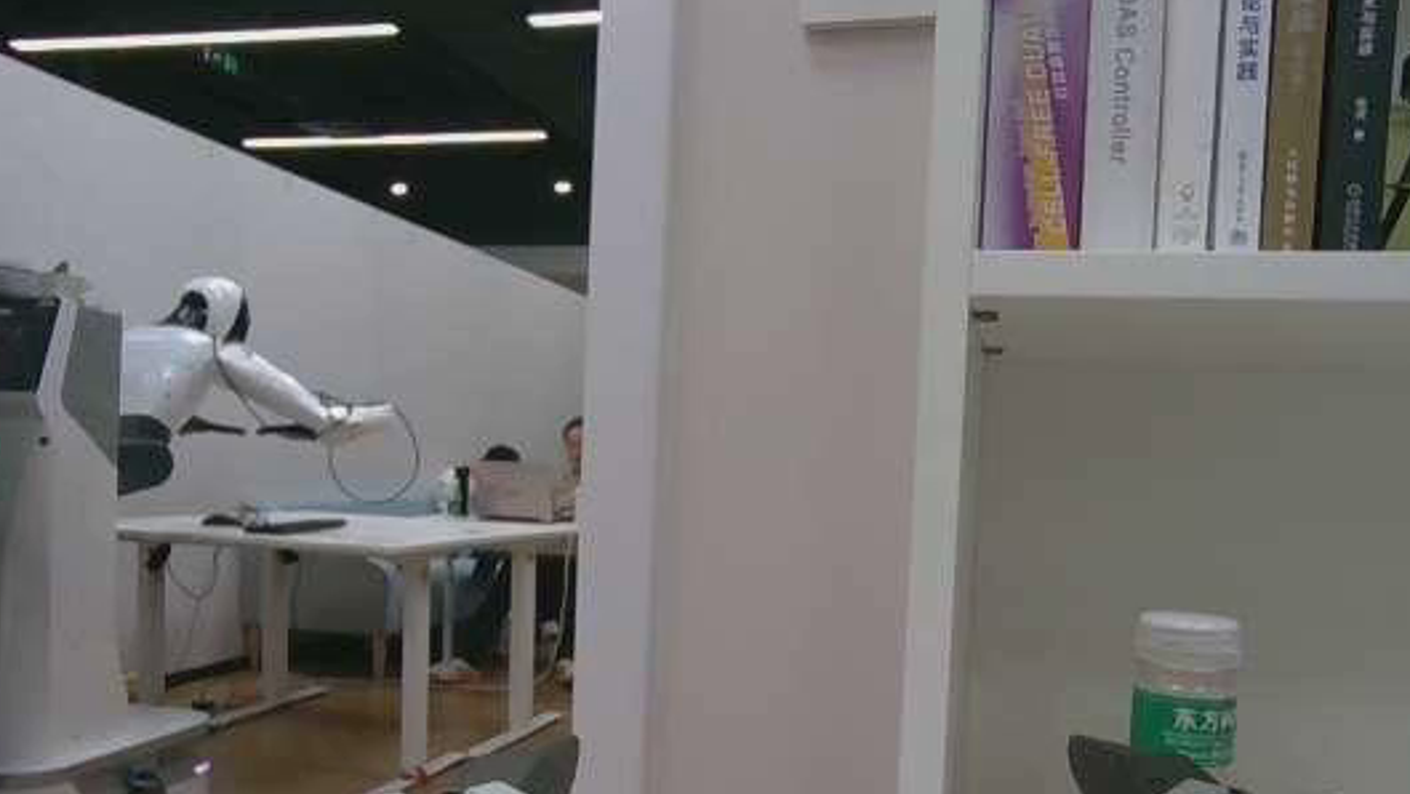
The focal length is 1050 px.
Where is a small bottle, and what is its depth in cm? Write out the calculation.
Pixel: (1184, 648)
Edges: (1134, 689), (1235, 697)
Apparent size = sqrt((1235 - 1134)^2 + (697 - 689)^2) = 101 px
Actual size ≈ 3.8 cm
Distance from the camera = focal length * actual size / apparent size = 1050 * 3.8 / 101 = 39.5 cm
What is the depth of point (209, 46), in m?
6.521
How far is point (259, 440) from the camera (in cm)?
419.8
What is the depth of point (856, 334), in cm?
67.4
